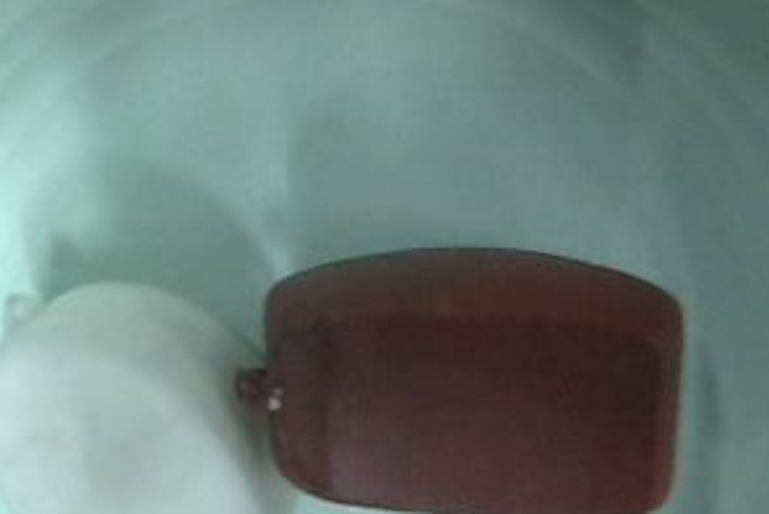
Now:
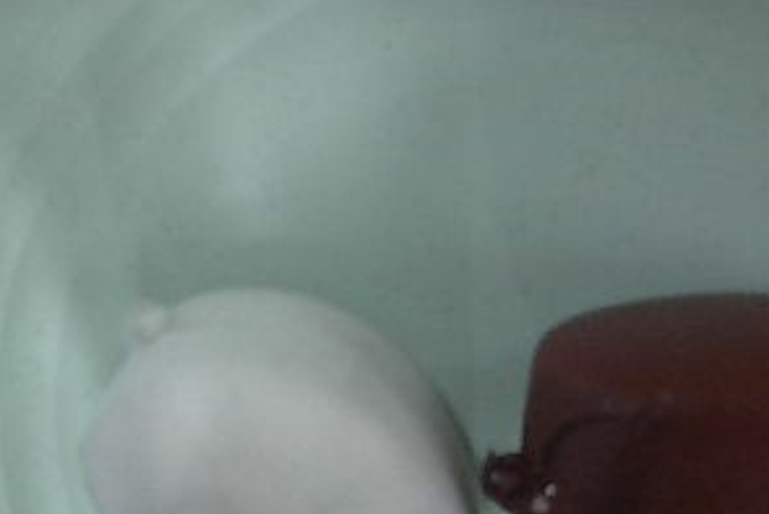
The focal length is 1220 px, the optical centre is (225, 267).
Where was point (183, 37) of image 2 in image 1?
[18, 83]
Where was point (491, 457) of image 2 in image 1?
[239, 373]
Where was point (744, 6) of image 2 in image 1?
[418, 35]
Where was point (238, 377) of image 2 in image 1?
[69, 329]
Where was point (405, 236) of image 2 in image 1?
[202, 221]
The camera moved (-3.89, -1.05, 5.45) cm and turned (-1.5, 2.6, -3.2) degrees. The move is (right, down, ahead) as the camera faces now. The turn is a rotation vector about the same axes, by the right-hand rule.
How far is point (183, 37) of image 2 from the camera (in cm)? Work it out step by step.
Match in image 1: (18, 83)
Lens distortion: small
Corrected for the turn = (18, 83) rotated by (1.5, -2.6, 3.2) degrees = (-29, 35)
Parallax in x = -29 - 183 = -212 px
Pixels from centre = -29 - 225 = -254 px
Depth = (focal length × move right - pixels from centre × move ahead) / parallax = (1220 × (-3.89) - (-254) × 5.45) / (-212) = (-4745.8 - (-1384.3)) / (-212) = -3361.5 / (-212) = 15.9 cm
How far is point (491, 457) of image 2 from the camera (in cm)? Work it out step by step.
Match in image 1: (239, 373)
Lens distortion: small
Corrected for the turn = (239, 373) rotated by (1.5, -2.6, 3.2) degrees = (179, 340)
Parallax in x = 179 - 491 = -312 px
Pixels from centre = 179 - 225 = -46 px
Depth = (focal length × move right - pixels from centre × move ahead) / parallax = (1220 × (-3.89) - (-46) × 5.45) / (-312) = (-4745.8 - (-250.7)) / (-312) = -4495.1 / (-312) = 14.4 cm
